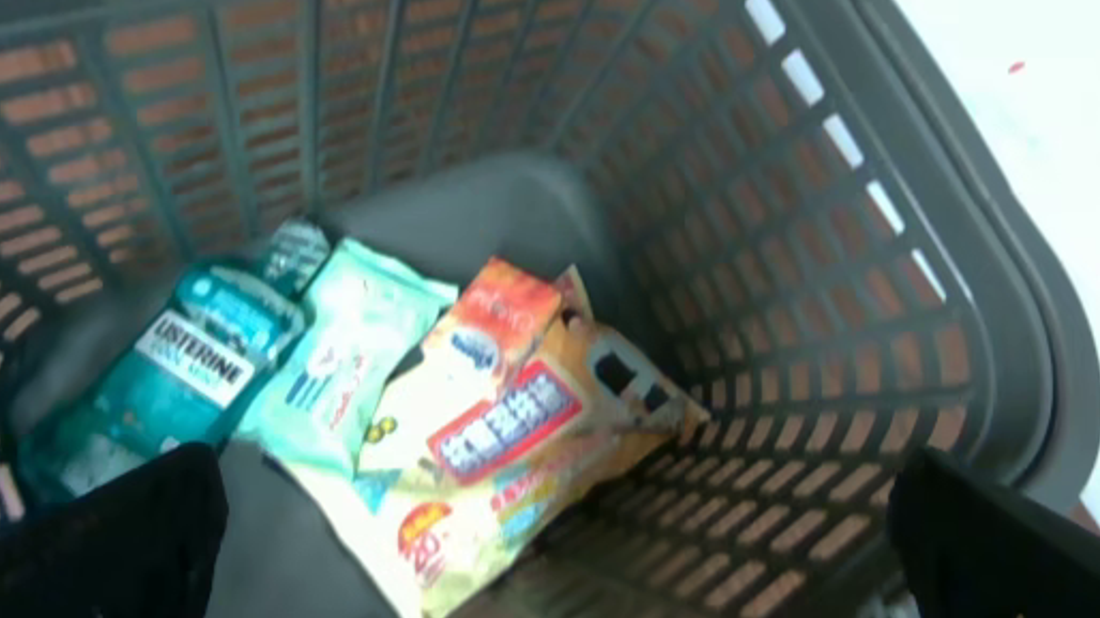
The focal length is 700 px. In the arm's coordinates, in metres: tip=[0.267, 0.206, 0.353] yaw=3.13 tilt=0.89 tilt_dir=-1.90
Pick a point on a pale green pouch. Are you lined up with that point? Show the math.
Pale green pouch: pixel (373, 304)
Going straight down, the gripper lands at: (344, 500)
Error right in the image ≈ 0.005 m
Error up in the image ≈ 0.106 m
Image right, in the arm's axes = (cos(yaw), sin(yaw)) = (cos(3.13), sin(3.13)) = (-1.000, 0.012)
Image up, in the arm's axes = (-sin(yaw), cos(yaw)) = (-0.012, -1.000)
Move = error right × image right + error up × image up = 0.005 × (-1.000, 0.012) + 0.106 × (-0.012, -1.000) = (-0.006, -0.106) m
New position = tip + move = (0.267, 0.206) + (-0.006, -0.106) = (0.261, 0.100) m
Length of the move = √((-0.006)² + (-0.106)²) = 0.106 m
Lined up (within 0.02 m)? 0.106 ≥ 0.02, so no
